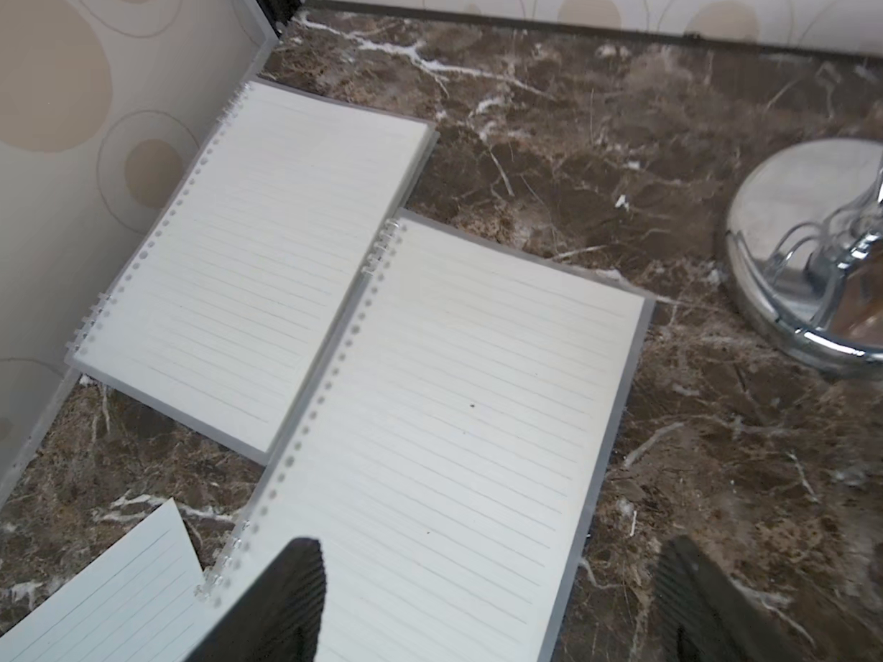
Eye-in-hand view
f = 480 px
Should the camera swing left or right to carry the lined page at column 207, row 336 away from the centre of the view?
Right.
If this photo were printed as a transparency, would the chrome stand at column 815, row 231 appear on the left or right when viewed face-down?
Left.
